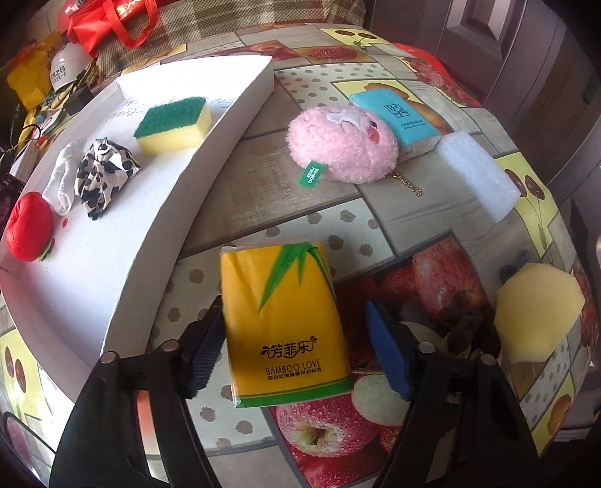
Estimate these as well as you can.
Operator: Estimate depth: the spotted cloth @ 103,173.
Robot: around 0.122 m
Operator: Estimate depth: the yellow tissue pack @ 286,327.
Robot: around 0.090 m
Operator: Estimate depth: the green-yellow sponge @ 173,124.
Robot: around 0.141 m
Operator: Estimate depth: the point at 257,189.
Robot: around 0.151 m
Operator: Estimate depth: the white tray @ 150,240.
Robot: around 0.095 m
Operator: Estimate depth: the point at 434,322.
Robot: around 0.116 m
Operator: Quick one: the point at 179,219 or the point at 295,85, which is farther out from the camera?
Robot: the point at 295,85
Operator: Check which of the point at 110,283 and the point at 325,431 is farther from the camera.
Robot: the point at 110,283
